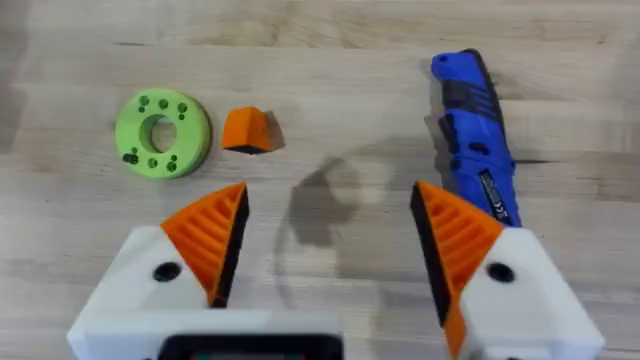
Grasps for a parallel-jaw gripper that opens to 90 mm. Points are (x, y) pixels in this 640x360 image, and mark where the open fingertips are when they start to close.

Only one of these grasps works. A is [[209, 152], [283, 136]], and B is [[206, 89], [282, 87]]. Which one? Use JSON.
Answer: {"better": "A", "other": "misses"}

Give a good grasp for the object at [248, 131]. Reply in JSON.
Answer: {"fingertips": [[218, 132], [269, 124]]}

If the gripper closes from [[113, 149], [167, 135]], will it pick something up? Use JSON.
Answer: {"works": true}

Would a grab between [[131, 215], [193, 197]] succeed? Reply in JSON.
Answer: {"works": false, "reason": "misses"}

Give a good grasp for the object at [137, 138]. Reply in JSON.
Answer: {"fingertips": [[167, 134], [178, 82]]}

